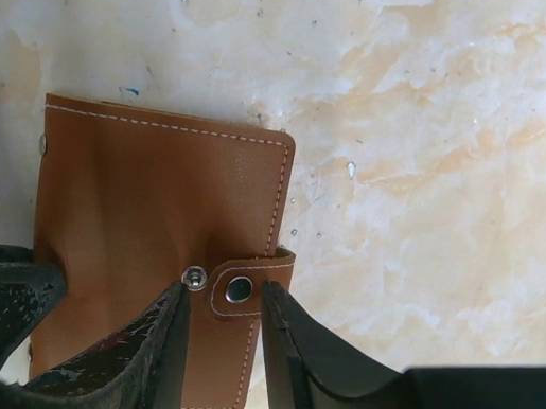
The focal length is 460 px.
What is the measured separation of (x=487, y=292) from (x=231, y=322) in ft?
0.39

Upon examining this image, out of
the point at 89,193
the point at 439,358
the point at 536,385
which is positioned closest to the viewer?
the point at 536,385

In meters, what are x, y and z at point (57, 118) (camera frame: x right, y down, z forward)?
(-0.067, -0.027, 0.138)

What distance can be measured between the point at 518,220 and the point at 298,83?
0.12 m

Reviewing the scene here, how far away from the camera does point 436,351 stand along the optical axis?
0.21m

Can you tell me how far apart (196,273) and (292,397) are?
85 millimetres

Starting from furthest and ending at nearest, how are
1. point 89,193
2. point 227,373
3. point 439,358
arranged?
point 439,358 → point 227,373 → point 89,193

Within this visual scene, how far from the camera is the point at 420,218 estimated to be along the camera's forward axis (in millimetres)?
190

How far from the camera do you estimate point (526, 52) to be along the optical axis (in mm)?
186

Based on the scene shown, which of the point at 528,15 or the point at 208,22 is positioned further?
the point at 528,15

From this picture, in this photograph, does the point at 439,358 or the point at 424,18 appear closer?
the point at 424,18

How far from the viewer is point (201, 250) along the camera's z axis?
15.5 cm

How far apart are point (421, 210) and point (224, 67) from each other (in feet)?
0.32

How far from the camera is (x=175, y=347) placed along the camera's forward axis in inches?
4.29

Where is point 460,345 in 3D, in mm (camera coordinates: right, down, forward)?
(85, 65, 211)

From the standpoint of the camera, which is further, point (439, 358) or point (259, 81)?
point (439, 358)

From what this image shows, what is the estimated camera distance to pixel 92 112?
14.0 cm

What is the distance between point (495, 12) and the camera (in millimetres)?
179

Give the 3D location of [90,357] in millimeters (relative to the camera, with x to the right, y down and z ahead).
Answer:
(-34, 29, 82)

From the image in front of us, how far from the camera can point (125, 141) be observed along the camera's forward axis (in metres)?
0.14

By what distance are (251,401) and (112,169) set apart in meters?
0.11

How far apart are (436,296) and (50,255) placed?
15.6cm

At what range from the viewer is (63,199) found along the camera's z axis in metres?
0.14
